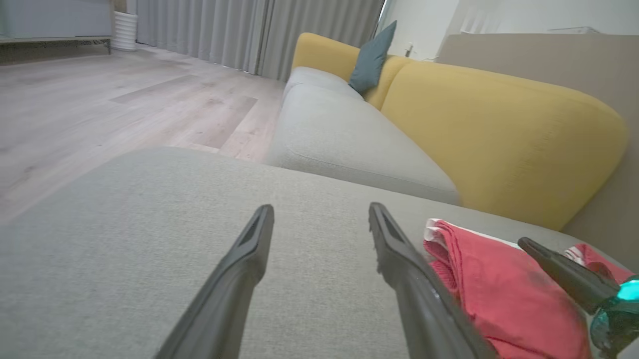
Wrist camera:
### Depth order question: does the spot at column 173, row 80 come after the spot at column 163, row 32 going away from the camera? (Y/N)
N

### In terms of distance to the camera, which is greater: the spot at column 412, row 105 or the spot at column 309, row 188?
The spot at column 412, row 105

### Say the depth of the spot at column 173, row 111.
1.48 m

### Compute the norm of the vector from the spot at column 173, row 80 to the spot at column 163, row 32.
1.70 m

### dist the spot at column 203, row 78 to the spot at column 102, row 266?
2.68 m

